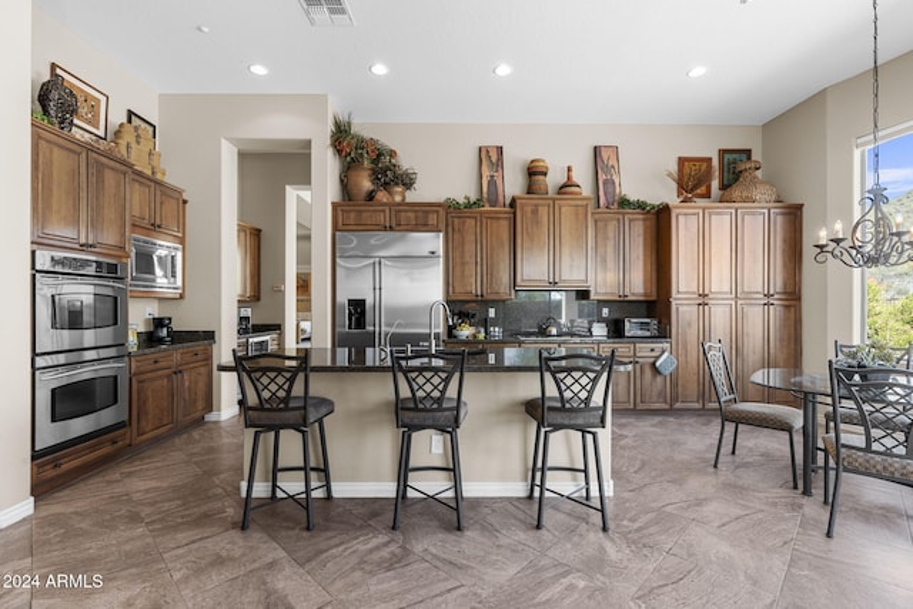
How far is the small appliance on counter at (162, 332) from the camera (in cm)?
439.1
